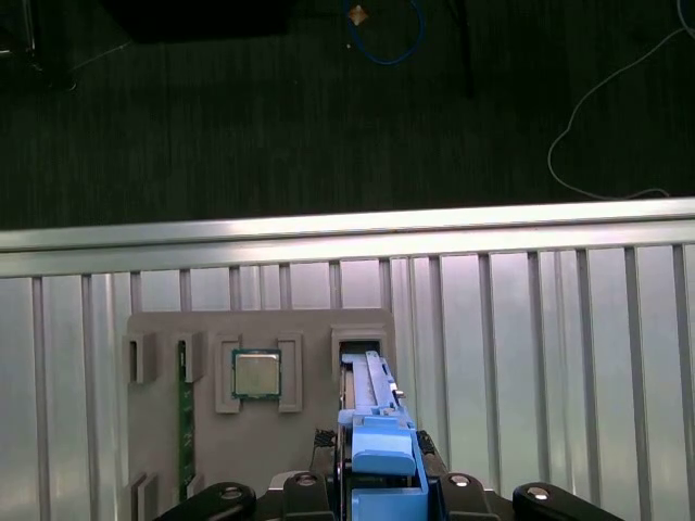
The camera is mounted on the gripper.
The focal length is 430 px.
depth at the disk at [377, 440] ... 12.6 centimetres
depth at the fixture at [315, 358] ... 33.0 centimetres
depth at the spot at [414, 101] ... 117.1 centimetres
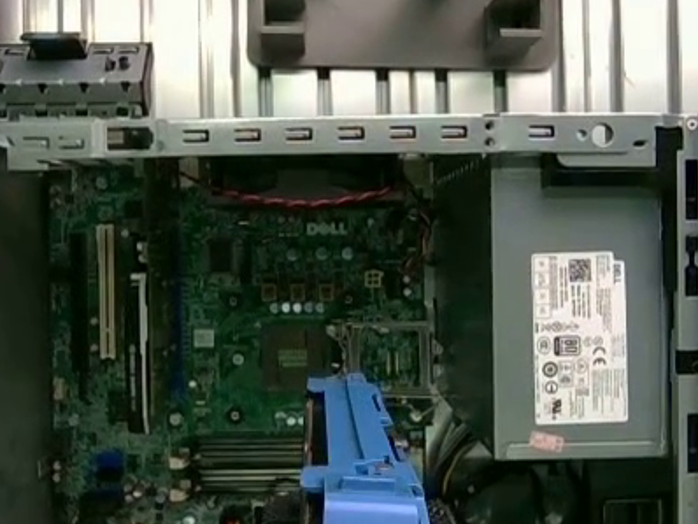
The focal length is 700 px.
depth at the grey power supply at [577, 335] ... 31.7 centimetres
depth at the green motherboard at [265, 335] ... 44.9 centimetres
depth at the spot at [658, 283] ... 31.8 centimetres
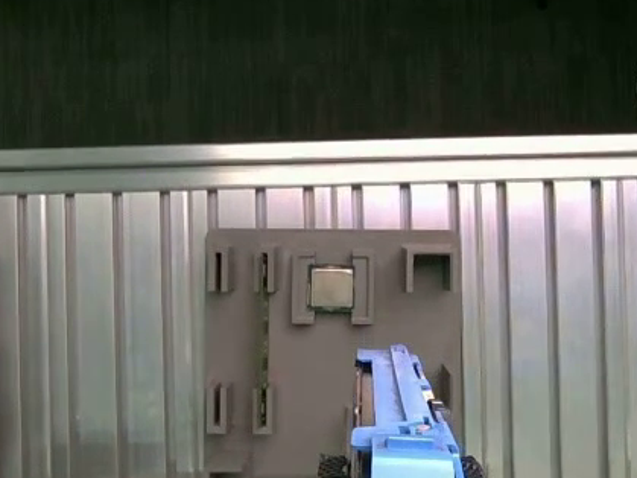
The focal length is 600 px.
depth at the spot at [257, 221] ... 50.1 centimetres
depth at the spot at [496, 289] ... 48.9 centimetres
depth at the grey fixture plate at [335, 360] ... 48.7 centimetres
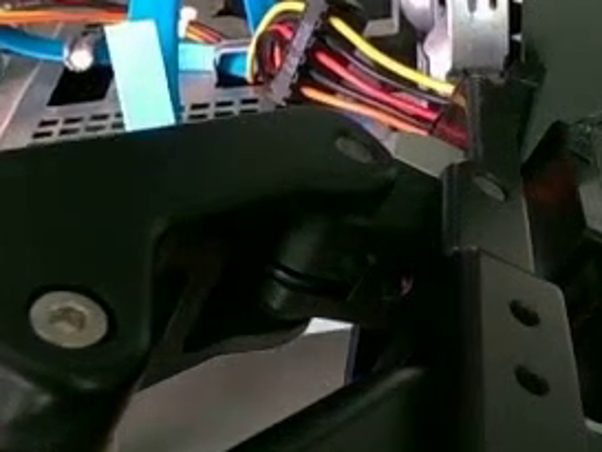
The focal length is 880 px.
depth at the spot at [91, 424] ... 7.3 centimetres
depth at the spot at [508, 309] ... 9.1 centimetres
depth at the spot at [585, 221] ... 12.7 centimetres
